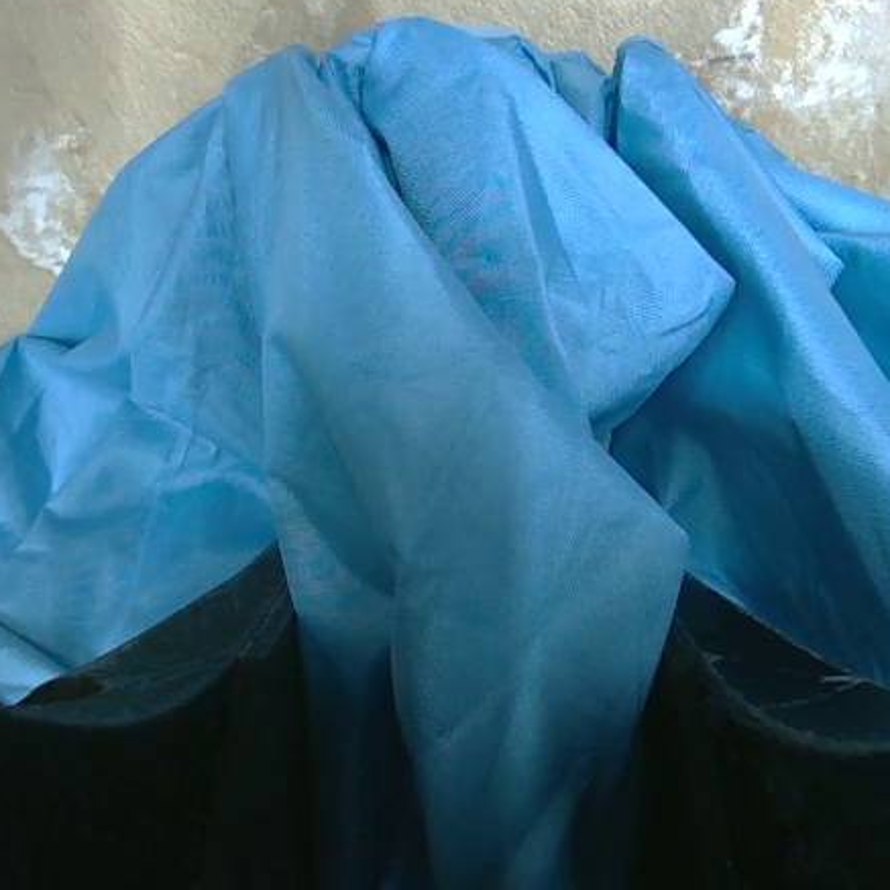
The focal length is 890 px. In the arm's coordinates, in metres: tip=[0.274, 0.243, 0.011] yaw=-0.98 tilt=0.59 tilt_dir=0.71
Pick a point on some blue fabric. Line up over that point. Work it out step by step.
Blue fabric: at (475, 339)
Spot straight below the gripper: (472, 570)
Error right in the picture ~ 0.007 m
Error up in the picture ~ 0.047 m
Picture right, in the arm's axes = (cos(yaw), sin(yaw)) = (cos(-0.98), sin(-0.98)) = (0.557, -0.830)
Picture up, in the arm's axes = (-sin(yaw), cos(yaw)) = (0.830, 0.557)
Move = error right * picture right + error up * picture up = 0.007 * (0.557, -0.830) + 0.047 * (0.830, 0.557) = (0.043, 0.020) m
Target = tip + move = (0.274, 0.243) + (0.043, 0.020) = (0.317, 0.263) m
Length of the move = sqrt(0.043**2 + 0.020**2) = 0.047 m
Lined up before the move (within 0.02 m)? 0.047 >= 0.02, so no
